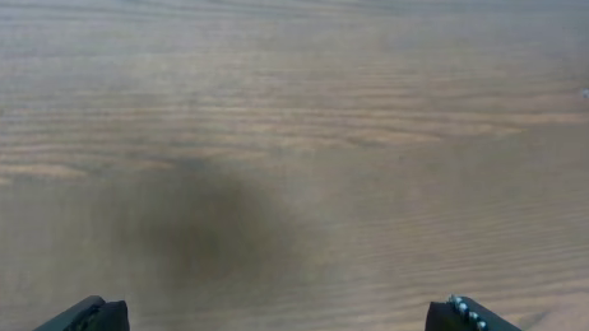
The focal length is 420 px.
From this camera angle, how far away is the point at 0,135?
352 mm

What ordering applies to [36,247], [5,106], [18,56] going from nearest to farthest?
[36,247], [5,106], [18,56]

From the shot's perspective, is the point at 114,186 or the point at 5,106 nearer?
the point at 114,186

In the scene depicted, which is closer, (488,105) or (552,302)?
(552,302)

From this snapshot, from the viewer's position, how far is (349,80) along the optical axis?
0.454 m

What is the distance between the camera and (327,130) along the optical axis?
1.357 ft

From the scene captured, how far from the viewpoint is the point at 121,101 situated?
0.393m

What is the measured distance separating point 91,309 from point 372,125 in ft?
1.210

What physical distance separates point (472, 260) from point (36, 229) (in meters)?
0.363

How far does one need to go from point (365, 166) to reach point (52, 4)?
0.379 meters

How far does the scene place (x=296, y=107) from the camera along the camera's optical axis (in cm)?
42.2

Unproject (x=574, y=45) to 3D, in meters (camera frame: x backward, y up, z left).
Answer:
(-0.552, 0.157, -0.365)

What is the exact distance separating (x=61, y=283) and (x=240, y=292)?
0.436 ft

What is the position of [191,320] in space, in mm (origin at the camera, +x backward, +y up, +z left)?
(-301, -115, 76)

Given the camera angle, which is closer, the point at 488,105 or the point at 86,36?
the point at 86,36

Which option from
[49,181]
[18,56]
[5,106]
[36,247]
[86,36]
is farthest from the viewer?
[86,36]

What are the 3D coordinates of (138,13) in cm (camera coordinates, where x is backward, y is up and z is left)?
(-45.8, 17.0, 17.4)

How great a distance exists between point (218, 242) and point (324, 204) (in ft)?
0.325

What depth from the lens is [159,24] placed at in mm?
454

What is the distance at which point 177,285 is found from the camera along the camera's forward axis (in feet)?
1.022

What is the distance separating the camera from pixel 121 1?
0.462 m

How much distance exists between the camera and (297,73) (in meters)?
0.447

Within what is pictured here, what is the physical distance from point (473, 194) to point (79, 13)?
452 mm
